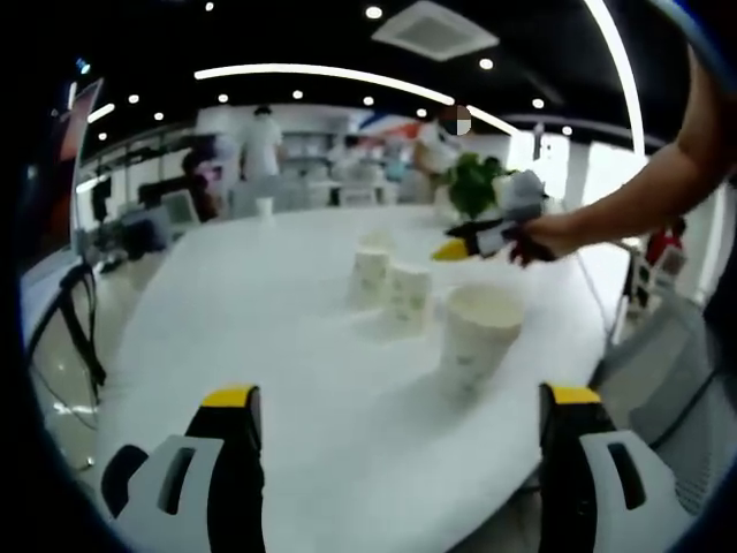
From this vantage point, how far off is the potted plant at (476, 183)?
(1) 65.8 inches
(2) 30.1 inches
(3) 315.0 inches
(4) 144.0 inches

(2) 30.1 inches

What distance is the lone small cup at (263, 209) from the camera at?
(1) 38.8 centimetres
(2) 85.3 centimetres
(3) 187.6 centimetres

(2) 85.3 centimetres

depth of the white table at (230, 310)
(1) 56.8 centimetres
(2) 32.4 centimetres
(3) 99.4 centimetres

(2) 32.4 centimetres

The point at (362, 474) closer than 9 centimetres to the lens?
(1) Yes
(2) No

(2) No

